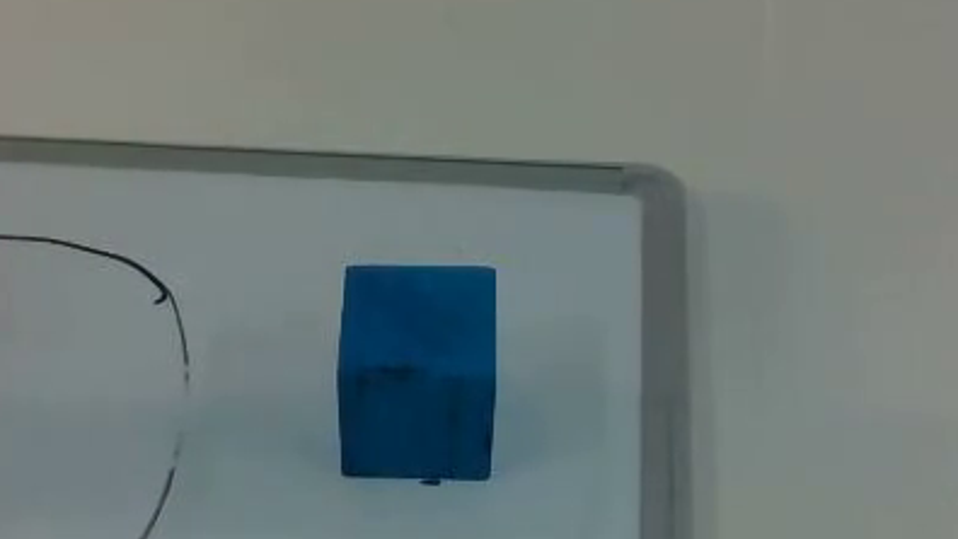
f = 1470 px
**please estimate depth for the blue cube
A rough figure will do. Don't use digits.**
eighteen inches

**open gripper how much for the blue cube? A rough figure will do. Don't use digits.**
two inches

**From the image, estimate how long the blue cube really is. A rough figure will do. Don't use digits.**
three inches

